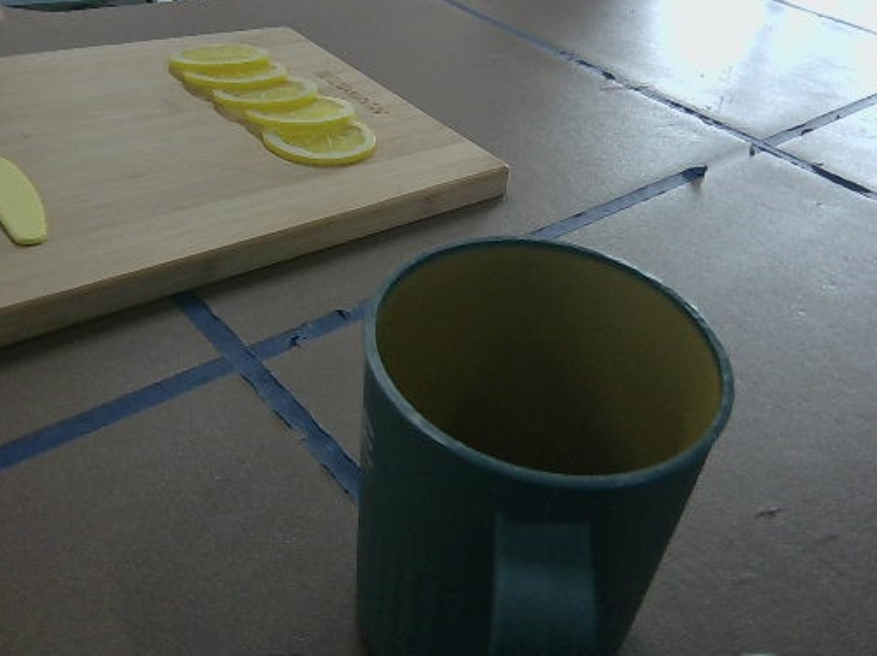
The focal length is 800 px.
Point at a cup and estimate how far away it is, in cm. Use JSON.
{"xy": [550, 389], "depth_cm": 22.6}
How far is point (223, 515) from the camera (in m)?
0.24
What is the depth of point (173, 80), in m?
0.47
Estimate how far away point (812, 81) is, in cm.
68.3
